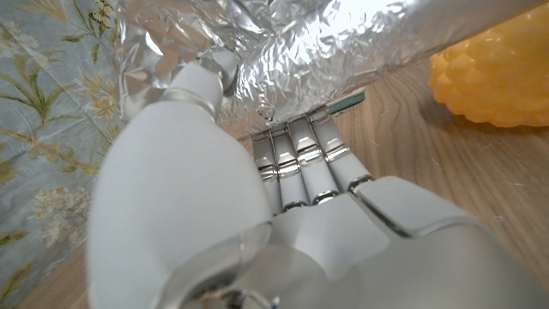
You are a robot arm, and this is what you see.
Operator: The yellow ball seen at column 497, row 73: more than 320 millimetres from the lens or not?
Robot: no
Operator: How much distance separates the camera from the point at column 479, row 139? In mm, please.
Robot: around 165 millimetres
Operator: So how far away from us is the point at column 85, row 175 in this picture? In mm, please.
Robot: around 383 millimetres
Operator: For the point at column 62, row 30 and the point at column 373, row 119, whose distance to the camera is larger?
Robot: the point at column 62, row 30
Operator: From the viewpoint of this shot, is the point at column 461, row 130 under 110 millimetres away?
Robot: no
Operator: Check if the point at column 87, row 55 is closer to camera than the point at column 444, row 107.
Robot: no
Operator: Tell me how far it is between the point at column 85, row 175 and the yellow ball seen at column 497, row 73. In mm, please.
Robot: around 590 millimetres
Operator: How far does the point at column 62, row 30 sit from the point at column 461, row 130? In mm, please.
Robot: around 686 millimetres
